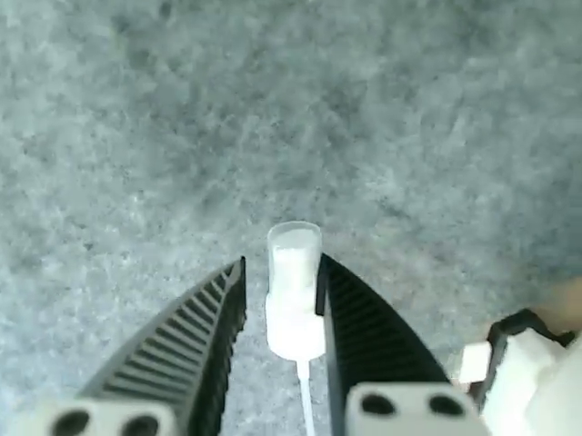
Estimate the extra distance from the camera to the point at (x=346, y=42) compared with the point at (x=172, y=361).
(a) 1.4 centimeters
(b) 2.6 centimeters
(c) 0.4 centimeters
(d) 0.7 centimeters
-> b
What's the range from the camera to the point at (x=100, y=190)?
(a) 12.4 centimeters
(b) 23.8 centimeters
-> a
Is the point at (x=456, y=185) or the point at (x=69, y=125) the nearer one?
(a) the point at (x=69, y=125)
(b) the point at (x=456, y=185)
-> a
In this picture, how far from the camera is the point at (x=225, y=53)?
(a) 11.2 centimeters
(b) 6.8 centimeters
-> a
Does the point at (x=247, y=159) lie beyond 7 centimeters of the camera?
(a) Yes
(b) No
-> a
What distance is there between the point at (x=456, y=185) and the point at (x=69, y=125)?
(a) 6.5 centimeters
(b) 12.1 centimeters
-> b
